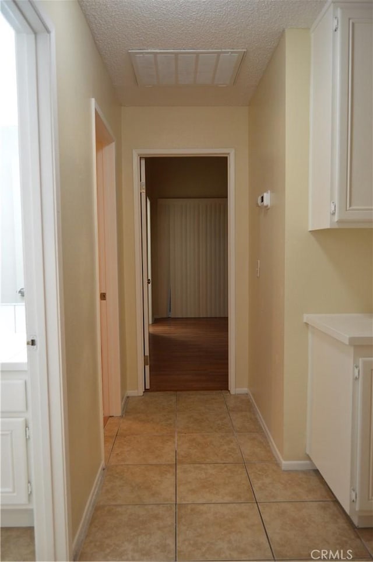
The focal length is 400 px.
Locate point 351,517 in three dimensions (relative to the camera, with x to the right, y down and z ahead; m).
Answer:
(0.76, 1.09, 1.82)

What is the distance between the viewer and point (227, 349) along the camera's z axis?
17.0 ft

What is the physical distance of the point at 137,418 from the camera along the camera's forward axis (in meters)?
3.13

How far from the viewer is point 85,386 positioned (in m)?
2.02

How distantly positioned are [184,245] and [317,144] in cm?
530

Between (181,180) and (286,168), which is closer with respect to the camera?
(286,168)

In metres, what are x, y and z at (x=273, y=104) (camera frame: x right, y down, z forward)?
(0.56, -1.13, 2.55)

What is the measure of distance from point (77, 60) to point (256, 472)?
2.44 metres

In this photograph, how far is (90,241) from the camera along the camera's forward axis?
216cm

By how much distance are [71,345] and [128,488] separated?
996 mm

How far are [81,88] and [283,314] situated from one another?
64.5 inches

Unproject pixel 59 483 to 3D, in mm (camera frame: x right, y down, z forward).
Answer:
(-509, 810, 1589)

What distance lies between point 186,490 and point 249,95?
2.89 m

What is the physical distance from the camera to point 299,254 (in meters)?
2.29

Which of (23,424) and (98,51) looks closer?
(23,424)

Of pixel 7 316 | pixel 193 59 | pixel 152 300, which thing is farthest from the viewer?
pixel 152 300

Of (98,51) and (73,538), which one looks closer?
(73,538)

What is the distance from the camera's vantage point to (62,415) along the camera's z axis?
158 cm

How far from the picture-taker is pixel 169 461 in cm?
249

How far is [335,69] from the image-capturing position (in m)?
1.95

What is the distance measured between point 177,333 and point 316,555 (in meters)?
4.59

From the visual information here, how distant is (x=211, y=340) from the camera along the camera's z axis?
5.68m

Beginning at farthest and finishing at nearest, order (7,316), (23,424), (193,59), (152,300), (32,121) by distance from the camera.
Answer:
(152,300) > (193,59) > (7,316) > (23,424) > (32,121)
